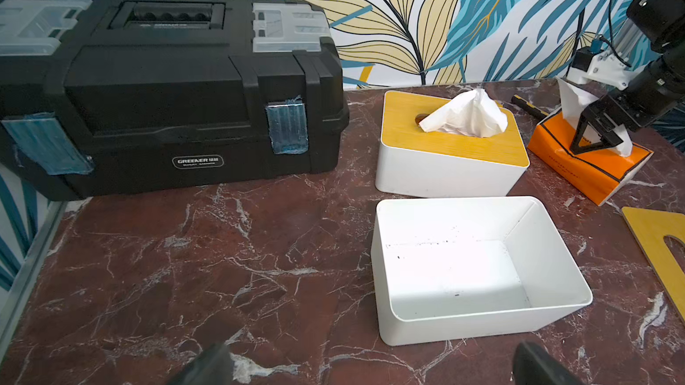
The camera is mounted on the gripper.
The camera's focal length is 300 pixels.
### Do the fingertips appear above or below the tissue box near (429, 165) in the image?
below

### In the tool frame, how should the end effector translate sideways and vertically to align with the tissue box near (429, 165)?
right: 8.2 centimeters, down: 7.5 centimeters

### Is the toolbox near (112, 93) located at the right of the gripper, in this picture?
no

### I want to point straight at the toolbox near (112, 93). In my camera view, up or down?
up

